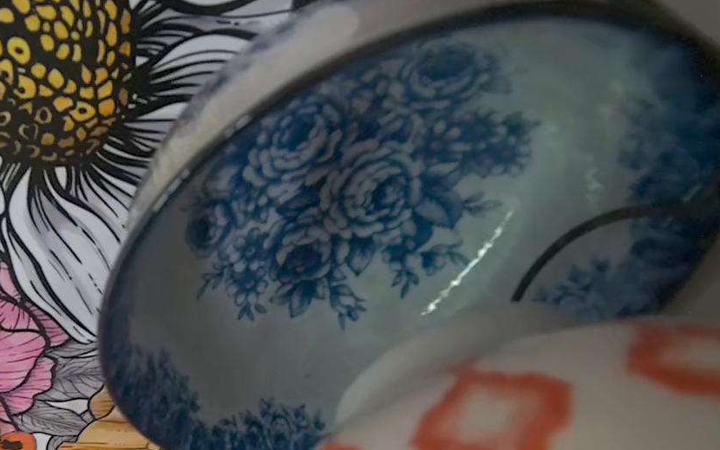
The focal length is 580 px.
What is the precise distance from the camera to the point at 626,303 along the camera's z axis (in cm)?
14.6

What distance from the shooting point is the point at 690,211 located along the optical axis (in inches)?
5.12

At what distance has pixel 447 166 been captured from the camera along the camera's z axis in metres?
0.160

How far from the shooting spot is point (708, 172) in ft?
0.402

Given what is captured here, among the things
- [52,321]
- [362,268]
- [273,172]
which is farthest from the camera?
[52,321]

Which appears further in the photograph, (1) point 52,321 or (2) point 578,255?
(1) point 52,321

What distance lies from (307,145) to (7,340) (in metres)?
0.219

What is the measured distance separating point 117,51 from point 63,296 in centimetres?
12.1

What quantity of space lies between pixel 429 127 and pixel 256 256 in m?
0.050

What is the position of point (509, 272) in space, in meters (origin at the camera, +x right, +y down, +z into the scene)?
(0.034, 0.013, 0.159)

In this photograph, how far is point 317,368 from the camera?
0.552ft

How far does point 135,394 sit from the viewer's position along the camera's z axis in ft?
0.375

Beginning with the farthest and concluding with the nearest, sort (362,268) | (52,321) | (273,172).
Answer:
1. (52,321)
2. (362,268)
3. (273,172)

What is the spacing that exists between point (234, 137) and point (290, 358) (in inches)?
3.78

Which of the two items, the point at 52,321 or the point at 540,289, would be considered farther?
the point at 52,321

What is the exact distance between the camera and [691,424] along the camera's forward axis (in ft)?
0.180

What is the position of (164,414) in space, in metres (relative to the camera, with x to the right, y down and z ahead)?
(-0.044, 0.040, 0.124)

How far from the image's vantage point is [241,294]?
0.516ft

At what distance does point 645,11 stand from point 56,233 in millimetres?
229

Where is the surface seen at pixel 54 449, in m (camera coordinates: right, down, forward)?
(-0.206, 0.140, 0.344)

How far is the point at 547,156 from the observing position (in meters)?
0.149

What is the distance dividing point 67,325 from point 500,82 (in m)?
0.239
